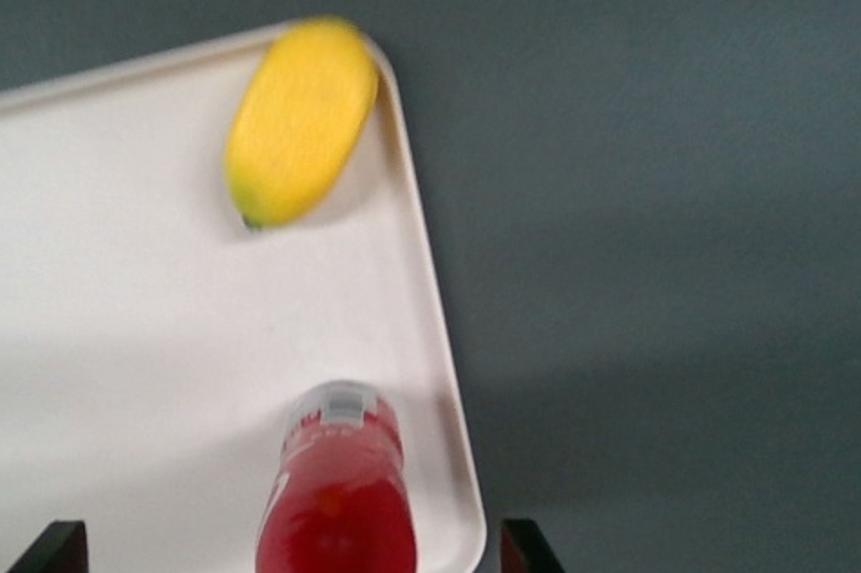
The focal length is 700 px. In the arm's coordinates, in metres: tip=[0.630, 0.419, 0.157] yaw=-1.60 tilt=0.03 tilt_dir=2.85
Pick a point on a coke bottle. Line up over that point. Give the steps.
Coke bottle: pixel (337, 528)
Where the gripper would land: (314, 348)
Gap right in the picture ~ 0.011 m
Gap up in the picture ~ -0.020 m
Picture right, in the arm's axes = (cos(yaw), sin(yaw)) = (cos(-1.60), sin(-1.60)) = (-0.029, -1.000)
Picture up, in the arm's axes = (-sin(yaw), cos(yaw)) = (1.000, -0.029)
Move = gap right * picture right + gap up * picture up = 0.011 * (-0.029, -1.000) + (-0.020) * (1.000, -0.029) = (-0.020, -0.010) m
Goal = tip + move = (0.630, 0.419) + (-0.020, -0.010) = (0.610, 0.409) m
Distance to move = sqrt((-0.020)**2 + (-0.010)**2) = 0.022 m
Lined up before the move (within 0.02 m)? 0.022 >= 0.02, so no
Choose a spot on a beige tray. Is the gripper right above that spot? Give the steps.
Beige tray: pixel (17, 311)
Where the gripper would land: (314, 348)
Gap right in the picture ~ -0.138 m
Gap up in the picture ~ 0.020 m
Picture right, in the arm's axes = (cos(yaw), sin(yaw)) = (cos(-1.60), sin(-1.60)) = (-0.029, -1.000)
Picture up, in the arm's axes = (-sin(yaw), cos(yaw)) = (1.000, -0.029)
Move = gap right * picture right + gap up * picture up = -0.138 * (-0.029, -1.000) + 0.020 * (1.000, -0.029) = (0.024, 0.137) m
Goal = tip + move = (0.630, 0.419) + (0.024, 0.137) = (0.654, 0.556) m
Distance to move = sqrt(0.024**2 + 0.137**2) = 0.139 m
Lined up (within 0.02 m)? 0.139 >= 0.02, so no
